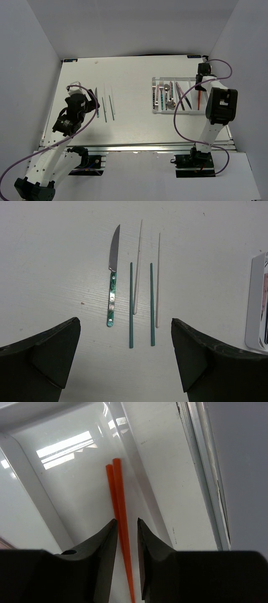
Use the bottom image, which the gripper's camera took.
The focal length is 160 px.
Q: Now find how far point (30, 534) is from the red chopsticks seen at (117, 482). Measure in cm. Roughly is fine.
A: 10 cm
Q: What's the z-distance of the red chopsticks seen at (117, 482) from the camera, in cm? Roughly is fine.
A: 17 cm
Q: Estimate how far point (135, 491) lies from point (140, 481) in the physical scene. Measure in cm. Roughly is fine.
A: 1 cm
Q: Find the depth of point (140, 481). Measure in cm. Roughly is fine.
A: 18 cm
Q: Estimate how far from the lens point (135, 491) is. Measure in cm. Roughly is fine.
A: 18 cm
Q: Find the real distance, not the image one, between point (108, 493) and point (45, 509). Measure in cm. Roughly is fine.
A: 7 cm
